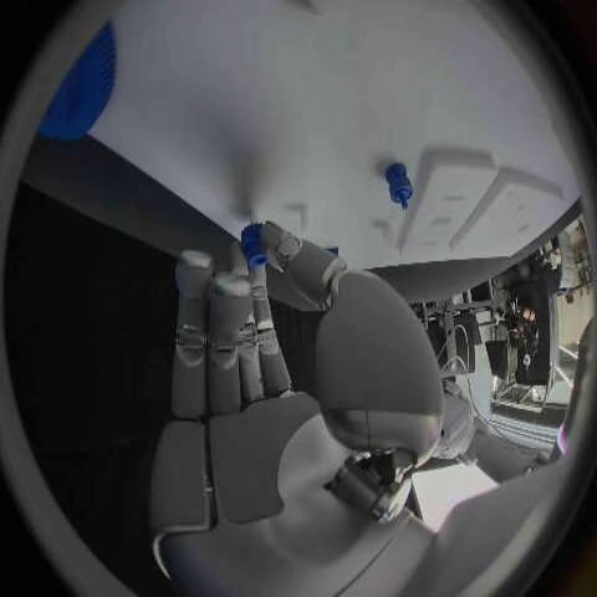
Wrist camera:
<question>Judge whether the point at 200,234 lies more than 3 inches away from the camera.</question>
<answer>yes</answer>
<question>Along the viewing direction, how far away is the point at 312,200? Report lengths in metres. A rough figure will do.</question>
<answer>The camera is 0.12 metres from the point at 312,200.</answer>
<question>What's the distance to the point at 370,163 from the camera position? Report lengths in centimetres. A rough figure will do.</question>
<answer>8 centimetres, roughly.</answer>
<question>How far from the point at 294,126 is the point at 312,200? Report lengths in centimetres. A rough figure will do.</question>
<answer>Somewhere around 5 centimetres.</answer>
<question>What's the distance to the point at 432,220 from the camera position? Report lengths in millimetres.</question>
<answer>Estimated at 106 millimetres.</answer>
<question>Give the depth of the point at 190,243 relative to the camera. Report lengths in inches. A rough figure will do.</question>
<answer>The camera is 7 inches from the point at 190,243.</answer>
